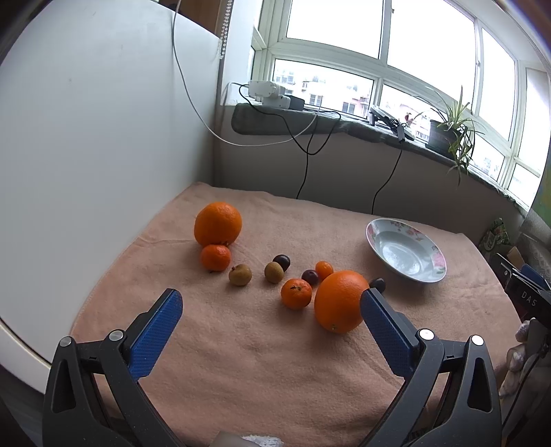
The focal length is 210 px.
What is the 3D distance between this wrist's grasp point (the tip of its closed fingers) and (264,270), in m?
0.147

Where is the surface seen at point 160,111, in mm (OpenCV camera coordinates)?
(-183, -196, 277)

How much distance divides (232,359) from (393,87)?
60.80 inches

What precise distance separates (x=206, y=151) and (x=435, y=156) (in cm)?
69.8

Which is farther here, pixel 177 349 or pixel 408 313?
pixel 408 313

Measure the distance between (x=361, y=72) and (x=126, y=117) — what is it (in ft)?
4.313

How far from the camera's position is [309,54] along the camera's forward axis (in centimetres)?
90.6

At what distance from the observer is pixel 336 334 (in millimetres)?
214

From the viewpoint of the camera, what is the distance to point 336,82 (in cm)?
104.6

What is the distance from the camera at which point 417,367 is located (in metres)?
0.046

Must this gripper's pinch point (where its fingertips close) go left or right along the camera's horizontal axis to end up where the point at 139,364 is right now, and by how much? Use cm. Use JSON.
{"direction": "left", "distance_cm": 5.0}

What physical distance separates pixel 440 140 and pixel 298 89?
0.936 m

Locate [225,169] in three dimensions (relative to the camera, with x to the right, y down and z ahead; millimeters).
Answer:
(-138, -179, 608)

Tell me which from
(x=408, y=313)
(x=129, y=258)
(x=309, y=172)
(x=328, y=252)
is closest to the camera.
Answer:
(x=408, y=313)

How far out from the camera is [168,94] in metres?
0.279

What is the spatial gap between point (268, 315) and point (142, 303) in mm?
153

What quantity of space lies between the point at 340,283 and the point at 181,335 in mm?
176

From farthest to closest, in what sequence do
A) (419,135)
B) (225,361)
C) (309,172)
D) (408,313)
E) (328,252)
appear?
(419,135) > (309,172) > (328,252) > (408,313) > (225,361)

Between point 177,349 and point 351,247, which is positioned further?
point 351,247

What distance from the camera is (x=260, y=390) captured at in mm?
154

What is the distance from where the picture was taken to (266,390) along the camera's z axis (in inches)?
6.09

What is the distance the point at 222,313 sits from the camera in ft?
0.734

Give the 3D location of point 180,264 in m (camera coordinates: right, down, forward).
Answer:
(-0.127, 0.050, 0.274)

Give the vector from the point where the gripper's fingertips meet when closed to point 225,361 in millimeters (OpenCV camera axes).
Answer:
(-45, 95, 44)

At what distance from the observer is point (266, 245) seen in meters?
0.337

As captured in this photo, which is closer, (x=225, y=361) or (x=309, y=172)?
(x=225, y=361)

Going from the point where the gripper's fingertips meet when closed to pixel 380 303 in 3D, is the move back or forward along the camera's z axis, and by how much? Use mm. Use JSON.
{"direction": "back", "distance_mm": 44}
